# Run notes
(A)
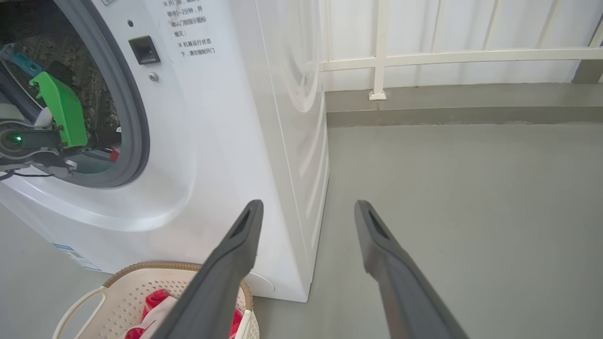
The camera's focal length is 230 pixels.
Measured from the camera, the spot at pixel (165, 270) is 15.2 inches away.
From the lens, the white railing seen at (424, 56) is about 32.7 inches away.
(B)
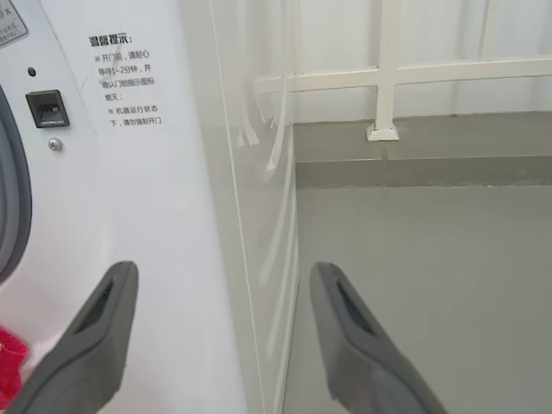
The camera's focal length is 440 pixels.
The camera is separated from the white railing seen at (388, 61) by 37.7 inches.
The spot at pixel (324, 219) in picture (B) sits 36.6 inches from the camera.
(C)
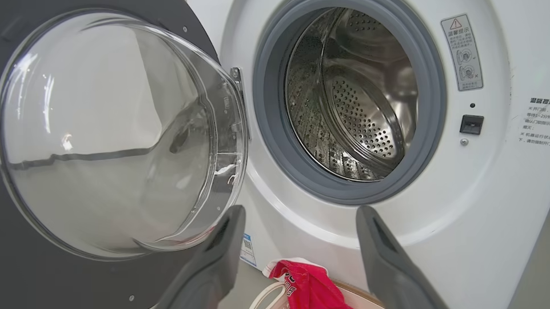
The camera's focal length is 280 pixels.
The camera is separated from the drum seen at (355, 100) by 29.0 inches.
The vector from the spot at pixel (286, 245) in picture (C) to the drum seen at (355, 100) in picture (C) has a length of 16.2 inches.
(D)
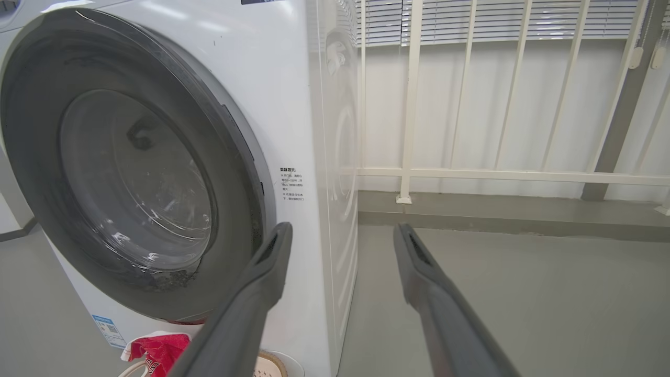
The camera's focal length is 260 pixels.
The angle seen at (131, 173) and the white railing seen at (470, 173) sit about 44.3 inches from each other.
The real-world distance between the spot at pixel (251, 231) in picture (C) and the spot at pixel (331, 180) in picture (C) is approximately 9.9 inches.
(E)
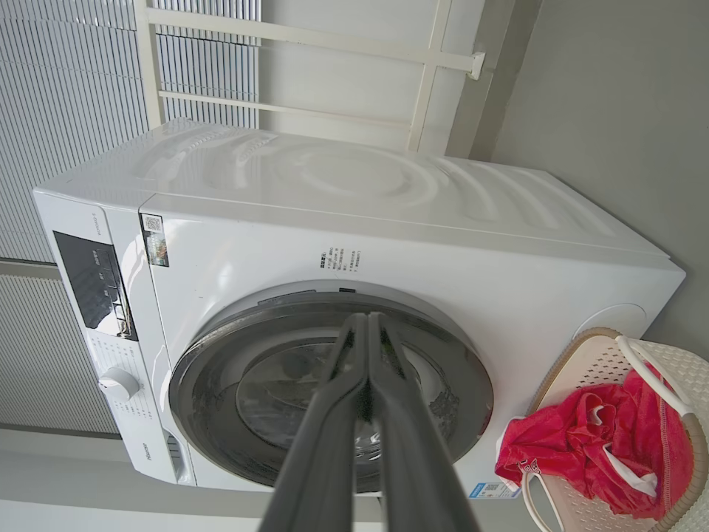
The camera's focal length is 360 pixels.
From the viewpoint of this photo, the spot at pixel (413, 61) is 40.7 inches away.
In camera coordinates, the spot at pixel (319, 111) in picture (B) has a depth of 42.2 inches.
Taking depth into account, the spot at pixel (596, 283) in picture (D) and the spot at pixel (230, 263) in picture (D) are 40.7 inches apart.
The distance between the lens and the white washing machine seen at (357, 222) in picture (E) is 17.2 inches.
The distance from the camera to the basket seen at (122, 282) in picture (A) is 15.7 inches.
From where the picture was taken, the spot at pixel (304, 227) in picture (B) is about 35.4 inches away.
